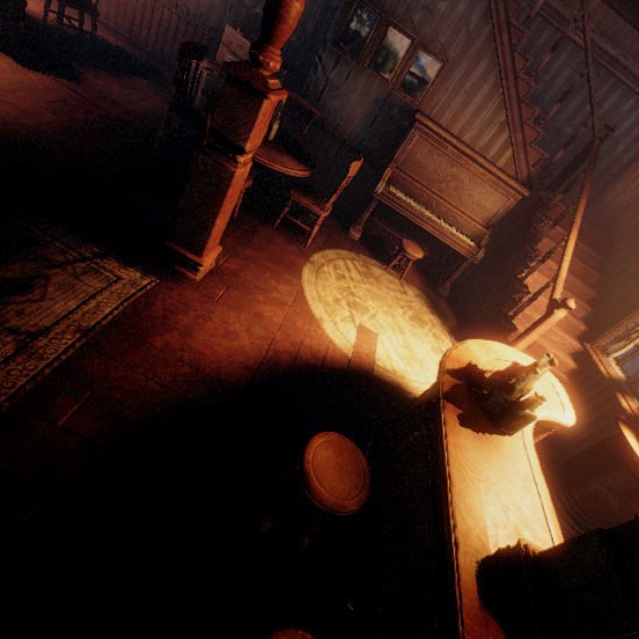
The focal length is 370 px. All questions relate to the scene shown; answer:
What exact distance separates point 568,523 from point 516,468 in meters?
2.03

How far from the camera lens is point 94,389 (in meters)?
2.25

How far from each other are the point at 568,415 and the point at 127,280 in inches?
141

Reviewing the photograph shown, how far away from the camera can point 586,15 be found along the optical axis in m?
4.40

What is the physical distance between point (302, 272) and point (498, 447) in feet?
9.05

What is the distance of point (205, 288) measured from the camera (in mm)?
3296

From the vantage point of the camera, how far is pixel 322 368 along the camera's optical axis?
332 cm

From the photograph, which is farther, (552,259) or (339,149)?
(339,149)

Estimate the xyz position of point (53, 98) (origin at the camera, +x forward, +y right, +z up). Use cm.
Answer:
(421, -294, 246)

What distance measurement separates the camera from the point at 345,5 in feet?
16.2

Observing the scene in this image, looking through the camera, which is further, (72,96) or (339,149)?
(339,149)

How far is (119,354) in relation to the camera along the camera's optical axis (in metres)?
2.48

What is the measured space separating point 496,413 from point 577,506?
2.03 m

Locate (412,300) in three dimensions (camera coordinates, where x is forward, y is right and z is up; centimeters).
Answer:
(514, 132, 28)

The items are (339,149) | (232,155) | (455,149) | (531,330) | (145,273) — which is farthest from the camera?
(339,149)

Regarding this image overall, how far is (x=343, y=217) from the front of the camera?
605 cm

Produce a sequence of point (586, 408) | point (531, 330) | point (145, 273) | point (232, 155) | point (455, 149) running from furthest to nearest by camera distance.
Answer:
point (455, 149) → point (586, 408) → point (531, 330) → point (145, 273) → point (232, 155)

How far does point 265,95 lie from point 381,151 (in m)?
3.97

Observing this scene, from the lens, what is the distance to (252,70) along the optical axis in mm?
2360

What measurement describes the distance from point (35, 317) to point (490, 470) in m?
2.78

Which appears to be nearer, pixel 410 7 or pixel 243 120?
pixel 243 120

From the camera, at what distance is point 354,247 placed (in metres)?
5.46

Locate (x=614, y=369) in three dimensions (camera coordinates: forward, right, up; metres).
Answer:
(4.46, 3.68, -0.62)
